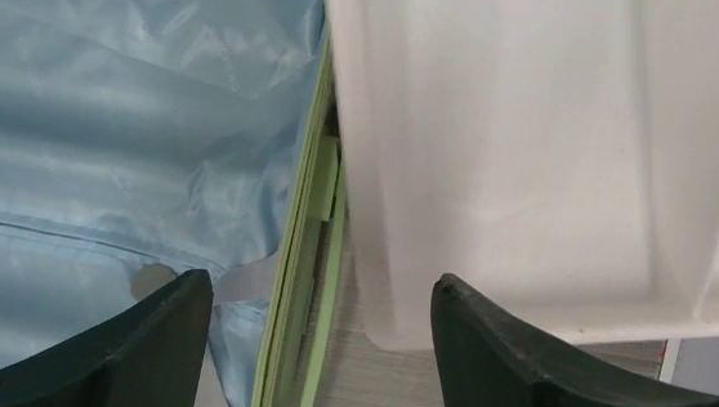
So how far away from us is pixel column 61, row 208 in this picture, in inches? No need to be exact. 15
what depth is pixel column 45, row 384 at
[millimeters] 70
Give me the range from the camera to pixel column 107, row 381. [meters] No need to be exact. 0.08
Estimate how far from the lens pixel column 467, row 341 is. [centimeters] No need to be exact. 11
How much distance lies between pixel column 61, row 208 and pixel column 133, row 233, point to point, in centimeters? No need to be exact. 6
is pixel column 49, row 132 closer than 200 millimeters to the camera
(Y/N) N
